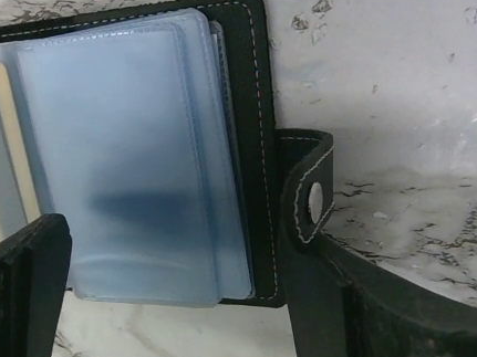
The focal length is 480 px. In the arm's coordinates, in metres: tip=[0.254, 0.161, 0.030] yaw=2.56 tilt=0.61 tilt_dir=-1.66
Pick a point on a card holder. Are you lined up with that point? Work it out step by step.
Card holder: pixel (138, 153)
Going straight down, the gripper lands at: (179, 215)
Error right in the image ≈ -0.013 m
Error up in the image ≈ 0.020 m
Image right, in the arm's axes = (cos(yaw), sin(yaw)) = (cos(2.56), sin(2.56)) = (-0.836, 0.549)
Image up, in the arm's axes = (-sin(yaw), cos(yaw)) = (-0.549, -0.836)
Move = error right × image right + error up × image up = -0.013 × (-0.836, 0.549) + 0.020 × (-0.549, -0.836) = (0.000, -0.024) m
Goal = tip + move = (0.254, 0.161) + (0.000, -0.024) = (0.254, 0.137) m
Distance to move = √(0.000² + (-0.024)²) = 0.024 m
Lined up (within 0.02 m)? 0.024 ≥ 0.02, so no
